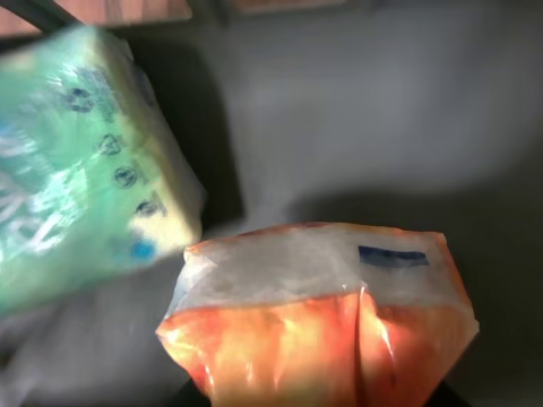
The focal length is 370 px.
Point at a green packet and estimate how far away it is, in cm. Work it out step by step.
Location: (72, 192)
Edge pixels: (0, 57), (81, 288)
Span in pixels = sqrt((81 - 0)^2 + (288 - 57)^2) = 245 px
Actual span: about 5.2 cm
Distance from the camera = focal length * actual span / span in pixels = 370 * 5.2 / 245 = 7.9 cm
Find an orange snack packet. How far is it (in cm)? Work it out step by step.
Location: (319, 318)
Edge pixels: (166, 314), (473, 314)
Span in pixels = 473 - 166 = 307 px
Actual span: about 5.5 cm
Distance from the camera = focal length * actual span / span in pixels = 370 * 5.5 / 307 = 6.6 cm
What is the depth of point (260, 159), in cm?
10.3
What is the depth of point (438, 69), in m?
0.095
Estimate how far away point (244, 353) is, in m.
0.061
